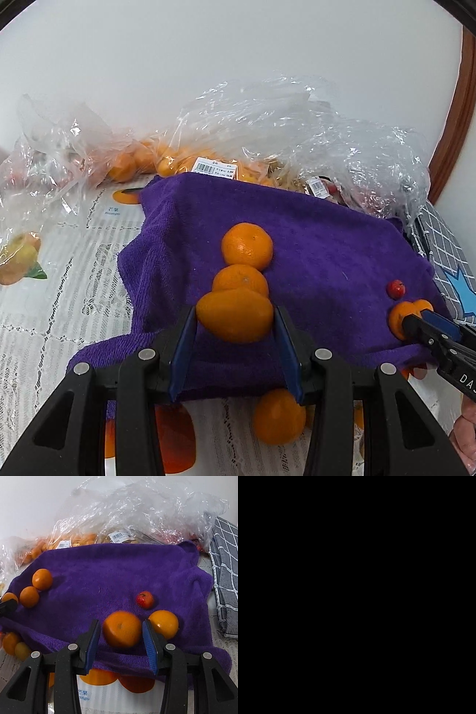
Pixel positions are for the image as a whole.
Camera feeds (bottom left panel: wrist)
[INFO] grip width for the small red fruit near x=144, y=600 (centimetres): 2.4
